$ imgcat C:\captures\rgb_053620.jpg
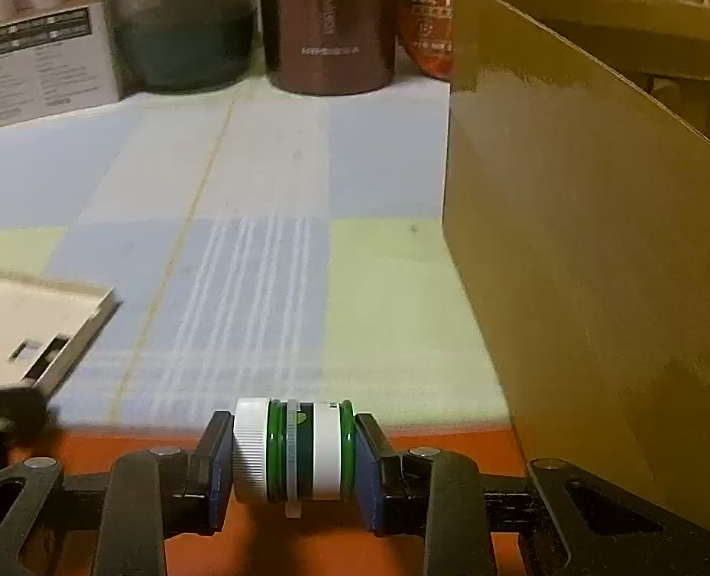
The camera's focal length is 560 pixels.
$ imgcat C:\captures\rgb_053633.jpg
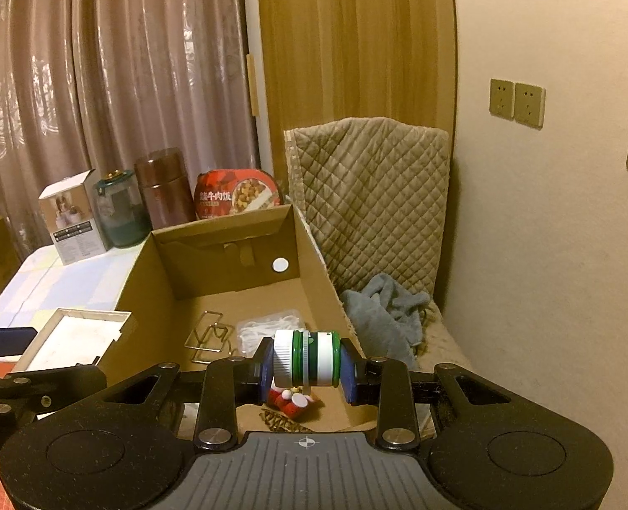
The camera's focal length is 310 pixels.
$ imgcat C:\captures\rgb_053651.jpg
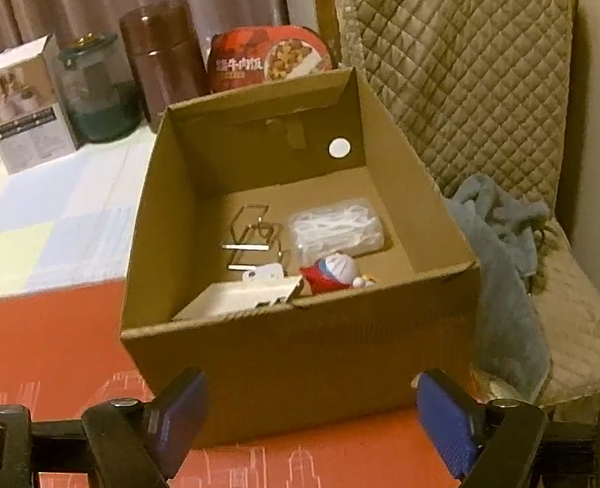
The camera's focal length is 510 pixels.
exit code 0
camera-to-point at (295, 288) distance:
17.1 inches
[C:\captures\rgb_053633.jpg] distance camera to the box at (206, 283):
18.2 inches
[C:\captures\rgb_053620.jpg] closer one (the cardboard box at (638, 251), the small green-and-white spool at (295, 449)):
The cardboard box
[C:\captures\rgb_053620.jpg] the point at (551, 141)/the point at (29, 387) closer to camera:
The point at (551, 141)
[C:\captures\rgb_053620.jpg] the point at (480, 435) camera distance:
7.6 inches
